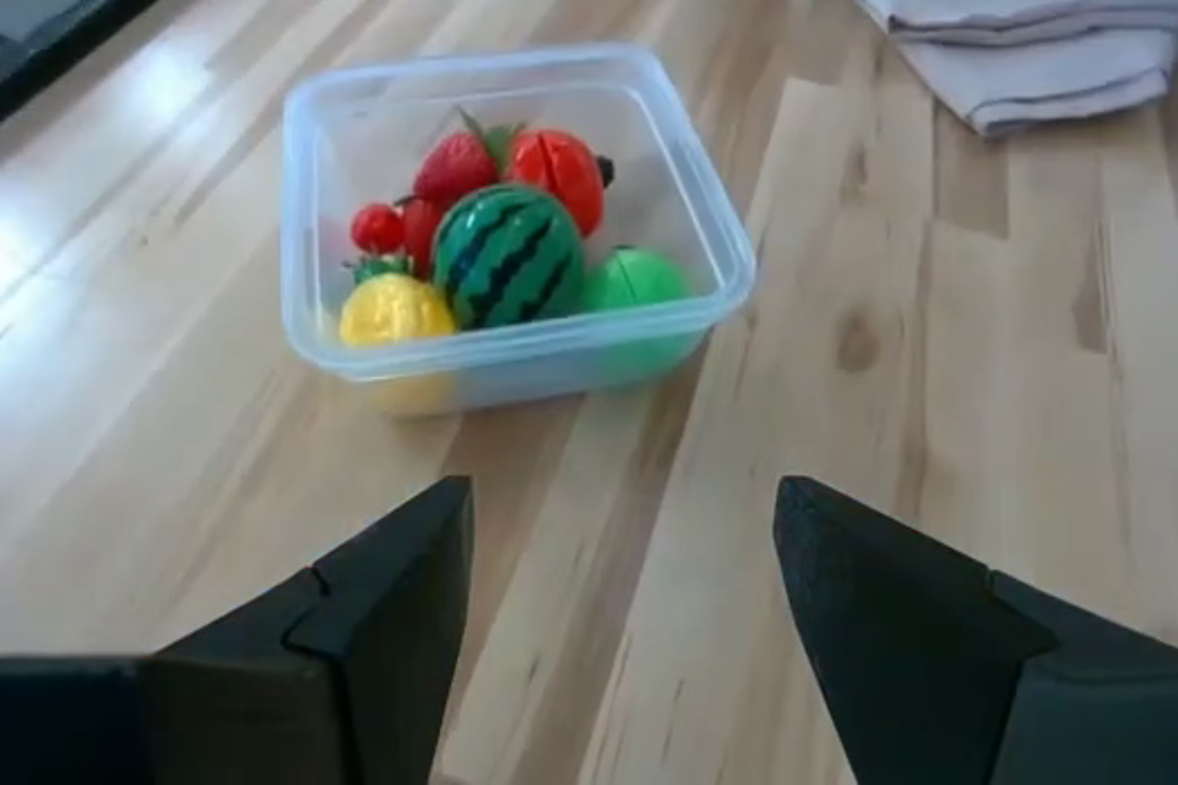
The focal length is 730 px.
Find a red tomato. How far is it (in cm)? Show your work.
Location: (550, 158)
Edges: (517, 140), (602, 203)
Size in pixels = √((602 − 517)² + (203 − 140)²) = 106 px
True size ≈ 4.8 cm
Depth = focal length × true size ÷ size in pixels = 730 × 4.8 ÷ 106 = 33.1 cm
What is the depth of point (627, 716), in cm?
24.2
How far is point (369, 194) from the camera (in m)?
0.380
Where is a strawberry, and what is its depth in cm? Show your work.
Location: (465, 160)
Edges: (445, 208), (480, 125)
Size in pixels = √((480 − 445)² + (208 − 125)²) = 90 px
True size ≈ 4.4 cm
Depth = focal length × true size ÷ size in pixels = 730 × 4.4 ÷ 90 = 35.7 cm
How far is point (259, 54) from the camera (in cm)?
44.7
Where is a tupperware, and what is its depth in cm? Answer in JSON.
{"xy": [371, 115], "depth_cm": 34.4}
